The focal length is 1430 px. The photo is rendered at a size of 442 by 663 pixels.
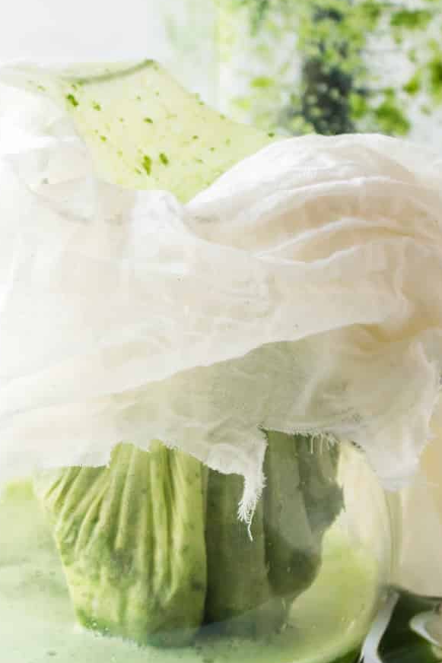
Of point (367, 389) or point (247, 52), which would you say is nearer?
point (367, 389)

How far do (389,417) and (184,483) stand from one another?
0.07 metres

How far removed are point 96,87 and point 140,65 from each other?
27mm

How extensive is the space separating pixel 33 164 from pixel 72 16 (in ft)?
3.07

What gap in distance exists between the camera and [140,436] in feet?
1.38

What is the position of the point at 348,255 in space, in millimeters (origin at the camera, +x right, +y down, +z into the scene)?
(38, -23, 431)

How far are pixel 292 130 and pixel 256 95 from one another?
29mm

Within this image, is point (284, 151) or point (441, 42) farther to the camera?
point (441, 42)

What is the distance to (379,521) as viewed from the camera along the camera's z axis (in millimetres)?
491

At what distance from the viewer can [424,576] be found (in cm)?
56

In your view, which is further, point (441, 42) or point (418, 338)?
point (441, 42)

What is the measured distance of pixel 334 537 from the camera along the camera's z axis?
48 cm

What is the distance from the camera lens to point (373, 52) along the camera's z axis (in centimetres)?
79

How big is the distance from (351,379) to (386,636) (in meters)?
0.11

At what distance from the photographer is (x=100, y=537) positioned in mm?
443

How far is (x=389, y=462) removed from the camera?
0.44 meters

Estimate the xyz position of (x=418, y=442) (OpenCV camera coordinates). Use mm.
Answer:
(60, 34, 440)

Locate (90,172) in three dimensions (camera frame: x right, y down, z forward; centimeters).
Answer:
(-4, -5, 42)

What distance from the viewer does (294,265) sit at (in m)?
0.42

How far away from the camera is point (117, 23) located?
1.32 metres

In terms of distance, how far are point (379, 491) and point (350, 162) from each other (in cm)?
12
